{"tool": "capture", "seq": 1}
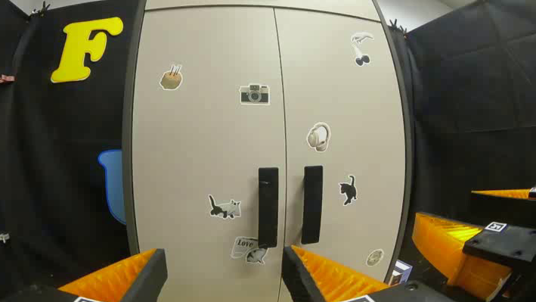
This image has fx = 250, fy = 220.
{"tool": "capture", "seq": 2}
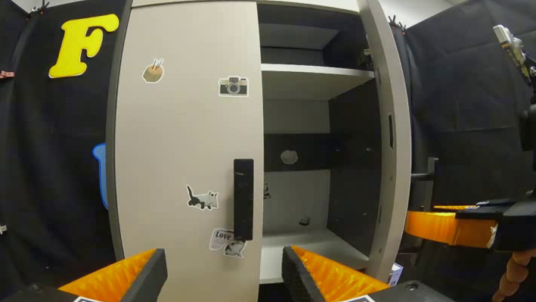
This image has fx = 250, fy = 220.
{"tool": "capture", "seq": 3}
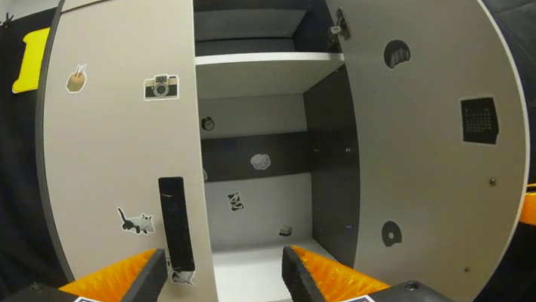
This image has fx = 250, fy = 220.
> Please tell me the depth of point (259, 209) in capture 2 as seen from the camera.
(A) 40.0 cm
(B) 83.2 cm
(A)
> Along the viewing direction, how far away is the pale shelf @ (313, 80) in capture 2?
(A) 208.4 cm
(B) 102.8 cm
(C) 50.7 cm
(C)
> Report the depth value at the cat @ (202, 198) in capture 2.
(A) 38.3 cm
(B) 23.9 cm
(A)
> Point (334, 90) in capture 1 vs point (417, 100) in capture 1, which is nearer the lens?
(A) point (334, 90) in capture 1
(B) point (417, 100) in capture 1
(A)
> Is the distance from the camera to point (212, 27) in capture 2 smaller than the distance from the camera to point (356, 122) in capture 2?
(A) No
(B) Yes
(B)
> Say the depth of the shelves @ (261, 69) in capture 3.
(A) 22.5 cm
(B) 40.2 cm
(B)
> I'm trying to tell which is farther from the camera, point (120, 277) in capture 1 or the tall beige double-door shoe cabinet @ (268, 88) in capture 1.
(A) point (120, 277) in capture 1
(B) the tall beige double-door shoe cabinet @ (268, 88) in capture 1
(B)
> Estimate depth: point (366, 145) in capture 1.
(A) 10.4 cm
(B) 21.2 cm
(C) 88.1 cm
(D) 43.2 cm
(D)
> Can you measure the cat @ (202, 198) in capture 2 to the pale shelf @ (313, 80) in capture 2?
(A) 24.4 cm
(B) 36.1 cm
(B)
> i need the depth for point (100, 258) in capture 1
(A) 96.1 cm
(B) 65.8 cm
(B)
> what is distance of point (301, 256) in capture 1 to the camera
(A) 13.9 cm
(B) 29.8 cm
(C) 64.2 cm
(A)
